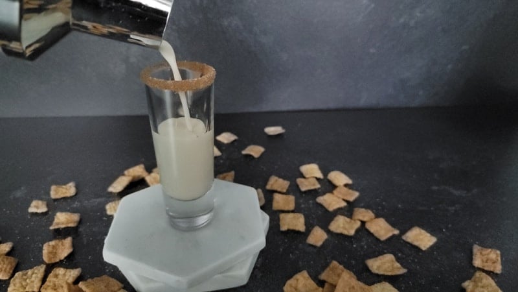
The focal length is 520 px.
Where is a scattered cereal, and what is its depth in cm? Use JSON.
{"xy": [385, 265], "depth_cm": 32.0}
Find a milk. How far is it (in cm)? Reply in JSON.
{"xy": [184, 158], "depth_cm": 30.0}
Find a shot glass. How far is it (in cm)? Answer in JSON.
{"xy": [183, 139], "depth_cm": 29.4}
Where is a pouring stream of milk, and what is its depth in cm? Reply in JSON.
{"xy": [177, 77], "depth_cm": 28.7}
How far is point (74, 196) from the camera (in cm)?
38.1
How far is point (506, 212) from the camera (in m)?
0.369
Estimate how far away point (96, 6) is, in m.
0.243
